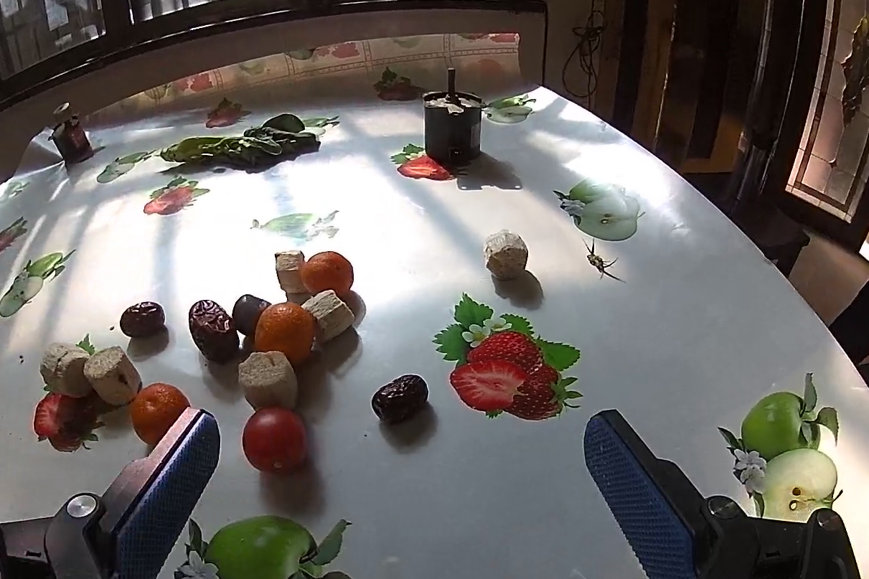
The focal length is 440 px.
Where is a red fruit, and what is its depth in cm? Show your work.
Pixel: (486, 385)
Opposite edges: (456, 392), (525, 378)
Apparent size = √((525 − 456)² + (392 − 378)²) = 70 px
Real size ≈ 3.7 cm
Distance from the camera = focal length × real size ÷ apparent size = 440 × 3.7 ÷ 70 = 23.3 cm
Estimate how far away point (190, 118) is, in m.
0.607
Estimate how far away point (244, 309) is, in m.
0.240
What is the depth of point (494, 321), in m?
0.251
